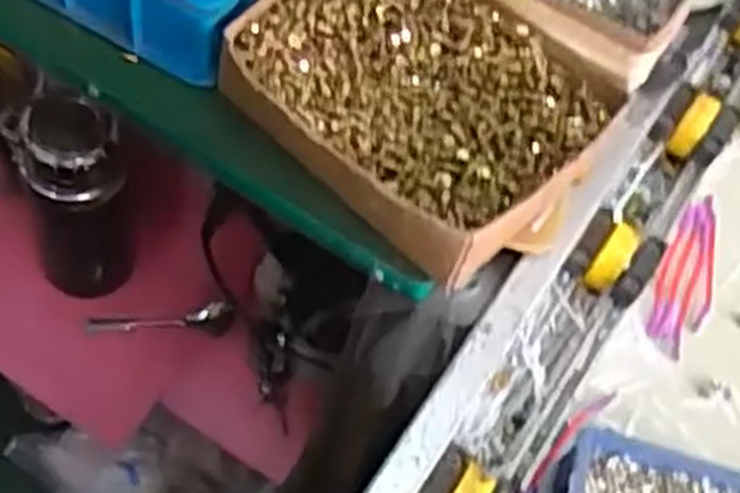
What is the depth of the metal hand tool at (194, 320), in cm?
98.2
